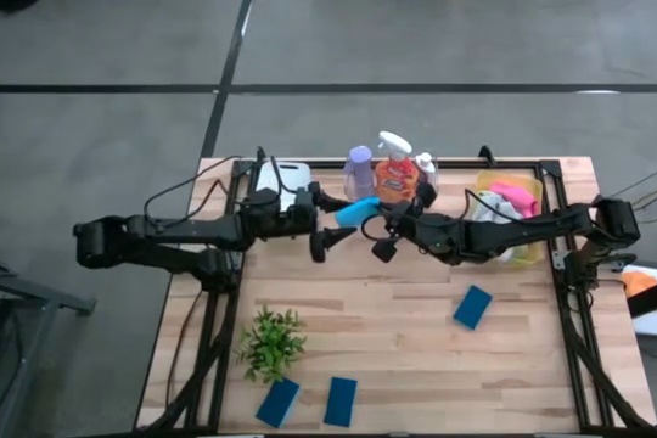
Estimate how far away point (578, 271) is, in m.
0.88
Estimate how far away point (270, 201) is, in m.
0.76
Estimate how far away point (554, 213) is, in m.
0.69
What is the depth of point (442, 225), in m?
0.69
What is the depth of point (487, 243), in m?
0.72
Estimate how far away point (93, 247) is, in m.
0.69
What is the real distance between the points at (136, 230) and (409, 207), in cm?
49.6
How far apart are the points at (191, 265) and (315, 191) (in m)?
0.32
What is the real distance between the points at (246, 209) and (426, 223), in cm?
34.8
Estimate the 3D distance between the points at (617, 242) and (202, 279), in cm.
86.5
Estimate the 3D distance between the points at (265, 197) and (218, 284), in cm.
31.3
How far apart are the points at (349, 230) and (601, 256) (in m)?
0.53
